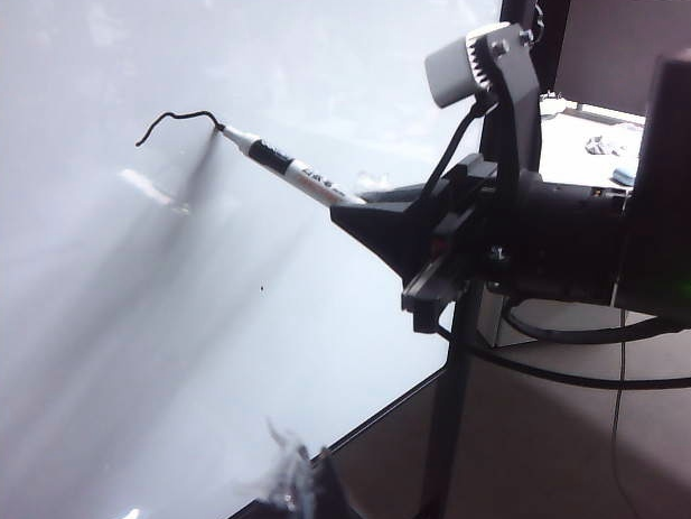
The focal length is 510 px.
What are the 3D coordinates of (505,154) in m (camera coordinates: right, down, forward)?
(0.075, -0.049, 0.236)

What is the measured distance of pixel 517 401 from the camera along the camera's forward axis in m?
1.60

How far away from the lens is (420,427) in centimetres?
152.9

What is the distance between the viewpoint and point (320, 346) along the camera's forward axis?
0.49 m

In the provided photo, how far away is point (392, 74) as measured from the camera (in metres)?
0.42

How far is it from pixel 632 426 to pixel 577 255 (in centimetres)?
156.5

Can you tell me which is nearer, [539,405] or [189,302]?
[189,302]

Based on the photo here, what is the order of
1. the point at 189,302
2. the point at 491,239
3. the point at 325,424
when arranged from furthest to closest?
the point at 325,424
the point at 189,302
the point at 491,239

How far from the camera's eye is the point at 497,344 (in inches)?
70.98

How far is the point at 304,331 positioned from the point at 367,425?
208mm

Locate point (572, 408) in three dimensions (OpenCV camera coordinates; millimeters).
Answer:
(709, 465, 1571)

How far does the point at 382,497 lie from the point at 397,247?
4.034 ft

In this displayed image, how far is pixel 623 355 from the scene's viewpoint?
5.681 feet

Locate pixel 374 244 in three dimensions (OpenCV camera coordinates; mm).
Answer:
(17, -8, 292)

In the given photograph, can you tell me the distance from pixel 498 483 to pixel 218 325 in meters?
1.21

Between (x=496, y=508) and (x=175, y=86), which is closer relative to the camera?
(x=175, y=86)

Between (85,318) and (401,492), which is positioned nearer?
(85,318)

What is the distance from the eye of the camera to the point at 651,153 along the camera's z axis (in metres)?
0.20

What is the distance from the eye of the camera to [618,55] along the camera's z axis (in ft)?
5.09

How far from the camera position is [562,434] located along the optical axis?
1.49 metres

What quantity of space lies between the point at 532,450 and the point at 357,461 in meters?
0.50

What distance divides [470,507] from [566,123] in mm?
1164

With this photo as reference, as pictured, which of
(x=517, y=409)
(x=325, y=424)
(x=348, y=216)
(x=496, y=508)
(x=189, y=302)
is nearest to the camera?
(x=348, y=216)
